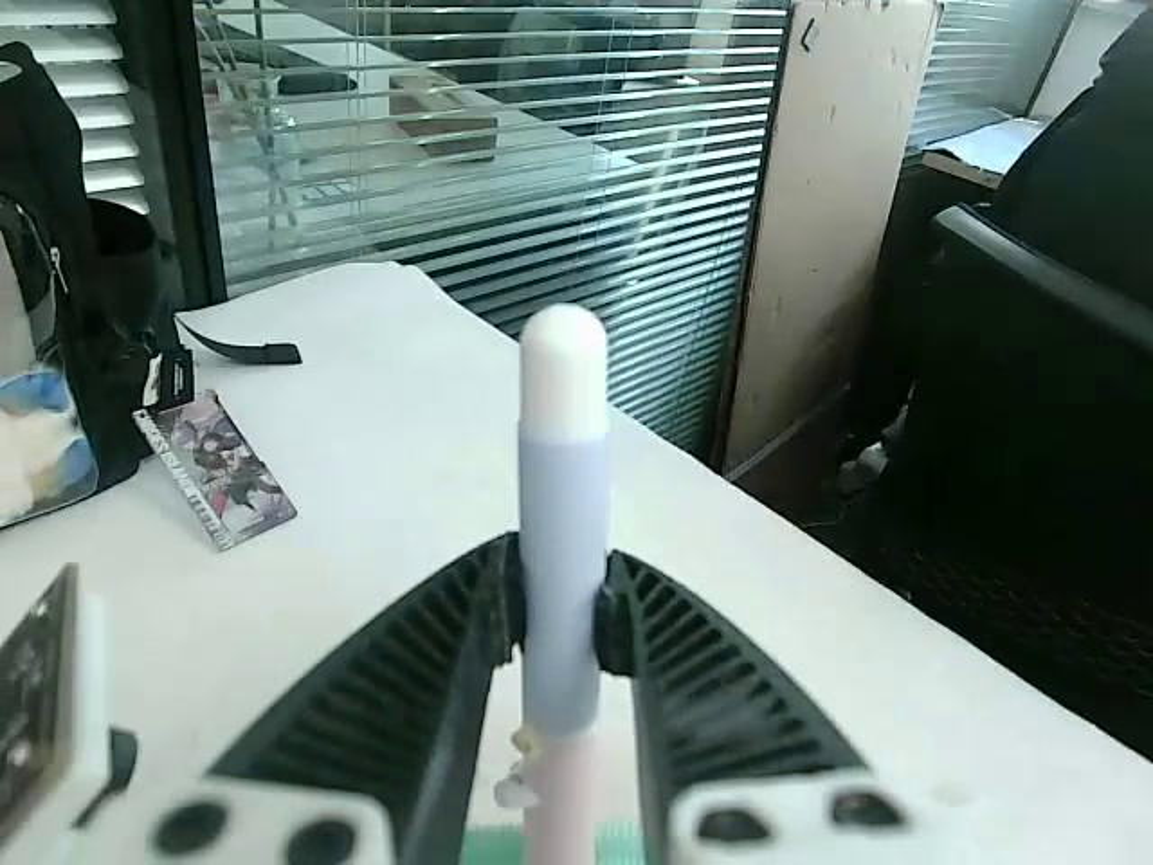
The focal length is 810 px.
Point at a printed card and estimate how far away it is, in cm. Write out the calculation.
Location: (215, 476)
Endpoints: (178, 407), (260, 534)
Span in pixels = sqrt((260 - 178)**2 + (534 - 407)**2) = 151 px
True span ~ 7.9 cm
Distance = focal length * true span / span in pixels = 810 * 7.9 / 151 = 42.4 cm
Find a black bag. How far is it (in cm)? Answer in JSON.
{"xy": [53, 343], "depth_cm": 37.5}
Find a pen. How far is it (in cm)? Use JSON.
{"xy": [557, 469], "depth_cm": 12.2}
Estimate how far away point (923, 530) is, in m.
0.754
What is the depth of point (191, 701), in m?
0.354
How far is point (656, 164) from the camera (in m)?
0.949
